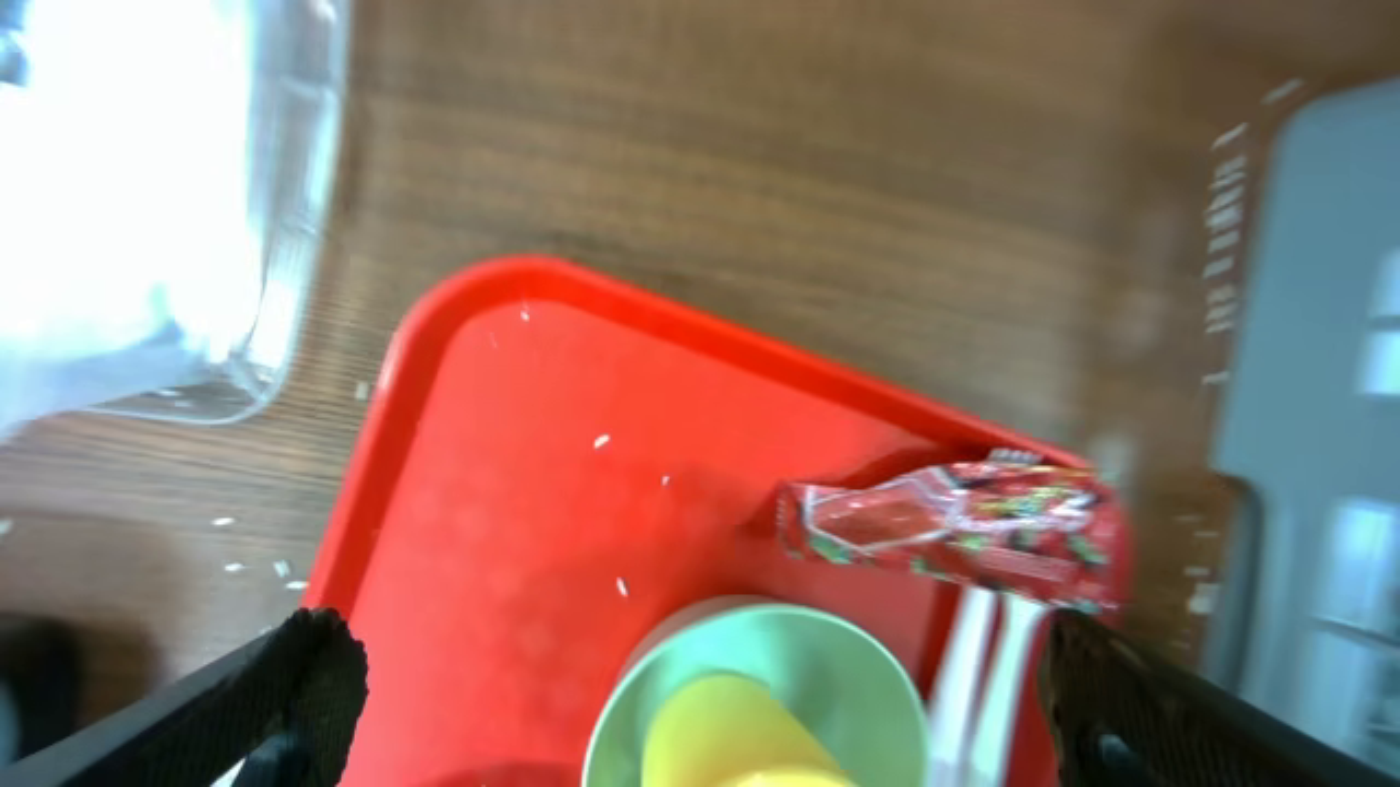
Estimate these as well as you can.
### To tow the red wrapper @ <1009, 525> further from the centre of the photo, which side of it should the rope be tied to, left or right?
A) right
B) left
A

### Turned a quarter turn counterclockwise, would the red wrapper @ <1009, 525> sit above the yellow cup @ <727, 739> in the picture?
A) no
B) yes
B

